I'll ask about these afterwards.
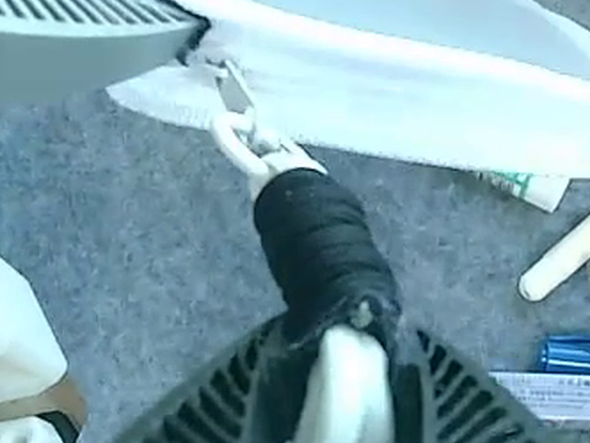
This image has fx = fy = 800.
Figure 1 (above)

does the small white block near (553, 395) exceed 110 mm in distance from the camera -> yes
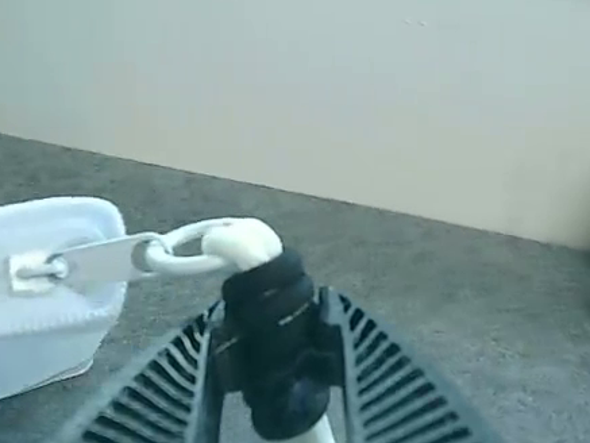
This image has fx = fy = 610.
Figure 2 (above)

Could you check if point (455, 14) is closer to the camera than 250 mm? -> no
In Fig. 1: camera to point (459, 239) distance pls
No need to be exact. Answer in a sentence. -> The camera is 308 mm from point (459, 239).
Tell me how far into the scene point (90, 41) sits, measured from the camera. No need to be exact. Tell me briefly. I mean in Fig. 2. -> Approximately 462 mm.
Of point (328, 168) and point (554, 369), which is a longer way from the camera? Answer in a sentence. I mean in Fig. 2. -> That would be point (328, 168).
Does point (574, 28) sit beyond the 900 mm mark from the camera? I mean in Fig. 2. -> no
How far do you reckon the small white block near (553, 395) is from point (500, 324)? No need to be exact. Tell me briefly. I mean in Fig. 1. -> About 38 mm.
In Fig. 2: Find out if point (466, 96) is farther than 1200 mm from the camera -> no
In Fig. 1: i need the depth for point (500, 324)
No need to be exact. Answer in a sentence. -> The depth is 292 mm.
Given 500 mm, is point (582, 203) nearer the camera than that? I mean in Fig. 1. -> yes
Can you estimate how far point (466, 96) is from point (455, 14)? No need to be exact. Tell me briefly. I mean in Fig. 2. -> Best guess: 70 mm.
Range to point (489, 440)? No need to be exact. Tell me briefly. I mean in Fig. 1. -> Looks like 96 mm.
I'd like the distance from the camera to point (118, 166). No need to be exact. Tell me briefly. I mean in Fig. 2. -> 505 mm, roughly.
